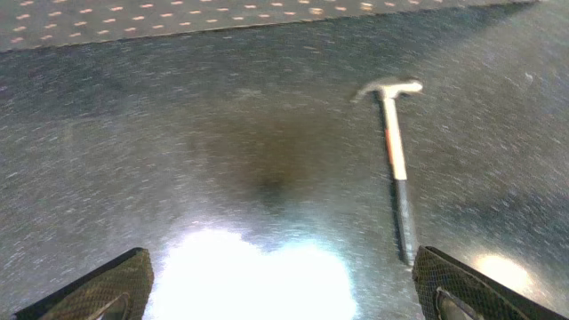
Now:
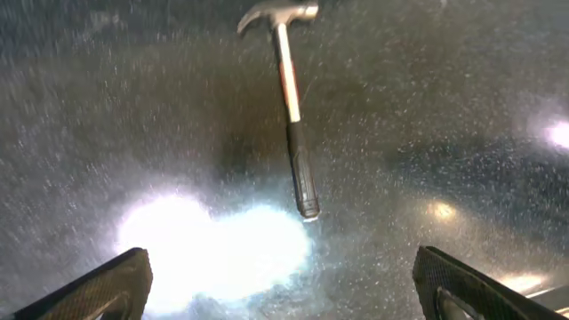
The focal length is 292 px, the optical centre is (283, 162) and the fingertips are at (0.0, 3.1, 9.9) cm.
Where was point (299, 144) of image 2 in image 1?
[403, 198]
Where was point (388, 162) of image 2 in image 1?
[485, 219]
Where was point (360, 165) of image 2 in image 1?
[456, 221]
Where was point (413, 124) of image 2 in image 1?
[507, 185]
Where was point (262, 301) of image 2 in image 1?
out of view
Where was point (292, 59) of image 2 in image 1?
[398, 126]
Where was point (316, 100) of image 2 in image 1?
[415, 161]
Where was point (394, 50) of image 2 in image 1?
[485, 118]
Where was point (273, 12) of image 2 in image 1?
[382, 89]
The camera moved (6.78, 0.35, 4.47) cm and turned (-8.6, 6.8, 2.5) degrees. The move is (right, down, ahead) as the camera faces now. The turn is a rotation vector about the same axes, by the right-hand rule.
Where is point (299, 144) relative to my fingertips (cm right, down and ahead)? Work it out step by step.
Same point in image 1: (403, 198)
Lens distortion: small
Without the rotation = (403, 198) rotated by (8.6, -6.8, -2.5) degrees = (364, 149)
Shift in x = 364 - 299 = 65 px
Pixels from centre = 364 - 283 = 81 px
Depth = (focal length * move right - pixels from centre * move ahead) / shift = (292 * 6.78 - 81 * 4.47) / 65 = (1979.76 - 362.07) / 65 = 1617.69 / 65 = 24.9 cm
Right of the camera = (x - centre x) * depth / focal length = (299 - 283) * 24.9 / 292 = 1.4 cm
Down from the camera = (y - centre y) * depth / focal length = (144 - 162) * 24.9 / 292 = -1.5 cm
From the fingertips = (right, down, depth) - fingertips = (1.4, -1.5, 24.9) - (0.0, 3.1, 9.9) = (1.4, -4.6, 15.0) cm
Between the fingers? no
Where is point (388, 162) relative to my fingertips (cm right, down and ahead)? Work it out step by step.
Same point in image 1: (485, 219)
Lens distortion: small
Without the rotation = (485, 219) rotated by (8.6, -6.8, -2.5) degrees = (436, 165)
Shift in x = 436 - 388 = 48 px
Pixels from centre = 436 - 283 = 153 px
Depth = (focal length * move right - pixels from centre * move ahead) / shift = (292 * 6.78 - 153 * 4.47) / 48 = (1979.76 - 683.91) / 48 = 1295.85 / 48 = 27.0 cm
Right of the camera: about 9.9 cm
Down from the camera: about -0.1 cm
From the fingertips = (right, down, depth) - fingertips = (9.9, -0.1, 27.0) - (0.0, 3.1, 9.9) = (9.9, -3.2, 17.1) cm
Between the fingers? no
